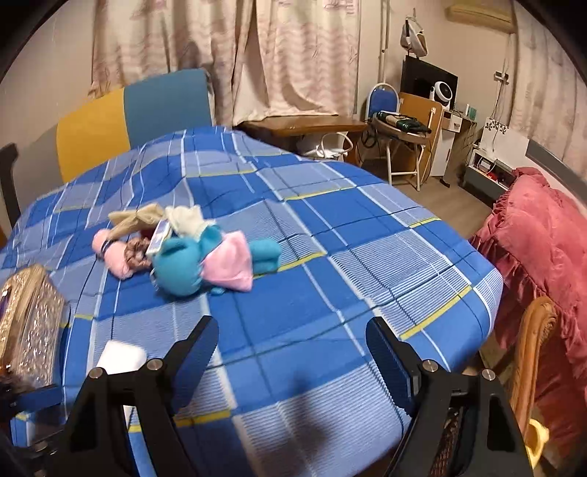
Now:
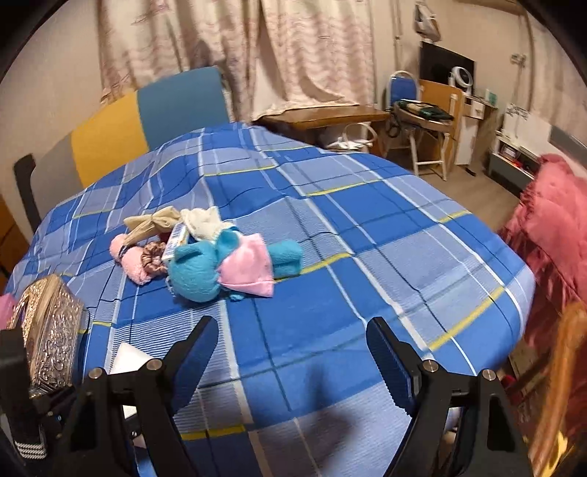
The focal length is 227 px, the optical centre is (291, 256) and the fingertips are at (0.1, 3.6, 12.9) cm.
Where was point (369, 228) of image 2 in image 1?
[343, 231]
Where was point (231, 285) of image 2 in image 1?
[213, 279]
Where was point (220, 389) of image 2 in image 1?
[204, 375]
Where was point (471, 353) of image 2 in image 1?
[442, 345]
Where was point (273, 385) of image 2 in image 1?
[255, 371]
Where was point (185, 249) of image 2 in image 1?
[171, 243]
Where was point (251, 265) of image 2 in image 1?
[232, 260]
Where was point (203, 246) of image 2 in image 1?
[188, 241]
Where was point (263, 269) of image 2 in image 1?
[243, 264]
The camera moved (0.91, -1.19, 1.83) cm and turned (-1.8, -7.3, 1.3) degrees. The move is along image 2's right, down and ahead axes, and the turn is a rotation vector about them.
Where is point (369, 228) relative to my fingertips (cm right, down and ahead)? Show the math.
Same point in image 1: (343, 231)
Lens distortion: small
Without the rotation = (343, 231) rotated by (1.8, 7.3, -1.3) degrees = (374, 221)
Shift in y = 221 - 228 = -7 px, too small to triangulate
Depth by eye: about 32.5 cm
Right of the camera: about 11.8 cm
Down from the camera: about -4.3 cm
From the fingertips = (right, down, depth) - fingertips = (11.8, -4.3, 32.5) - (0.1, 3.6, 12.9) = (11.7, -7.9, 19.6) cm
Between the fingers? no
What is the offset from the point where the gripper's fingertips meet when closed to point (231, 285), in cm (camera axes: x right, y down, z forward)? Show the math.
Same point in image 1: (213, 279)
Lens distortion: too large to triangulate
Depth by eye: about 23.9 cm
Right of the camera: about -6.5 cm
Down from the camera: about 3.1 cm
From the fingertips = (right, down, depth) - fingertips = (-6.5, 3.1, 23.9) - (0.1, 3.6, 12.9) = (-6.6, -0.5, 11.0) cm
Between the fingers? no
